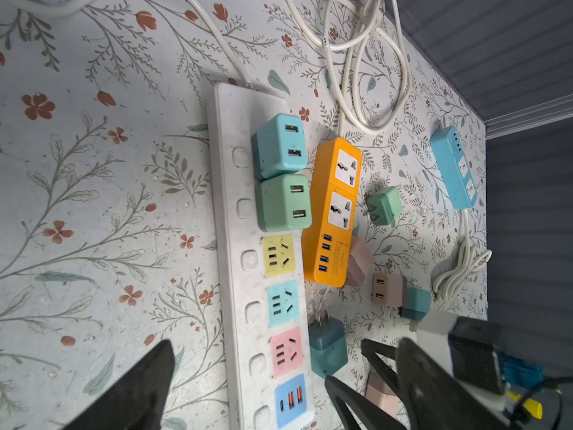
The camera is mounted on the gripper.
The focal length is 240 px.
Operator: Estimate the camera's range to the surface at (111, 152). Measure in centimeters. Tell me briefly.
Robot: About 18.1 cm from the camera.
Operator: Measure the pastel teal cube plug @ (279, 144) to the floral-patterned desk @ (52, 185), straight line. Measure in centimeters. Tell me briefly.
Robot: About 15.7 cm apart.
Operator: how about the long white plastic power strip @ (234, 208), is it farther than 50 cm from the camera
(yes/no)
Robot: No.
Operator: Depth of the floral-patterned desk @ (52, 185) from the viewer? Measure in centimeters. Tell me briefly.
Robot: Roughly 16.1 cm.
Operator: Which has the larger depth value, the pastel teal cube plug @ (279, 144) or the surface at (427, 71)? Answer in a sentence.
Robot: The surface at (427, 71), it's more distant.
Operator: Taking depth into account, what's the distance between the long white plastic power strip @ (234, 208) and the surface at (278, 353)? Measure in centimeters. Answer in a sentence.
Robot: My estimate is 12.9 cm.
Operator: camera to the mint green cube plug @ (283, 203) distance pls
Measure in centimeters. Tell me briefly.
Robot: 18.1 cm from the camera.
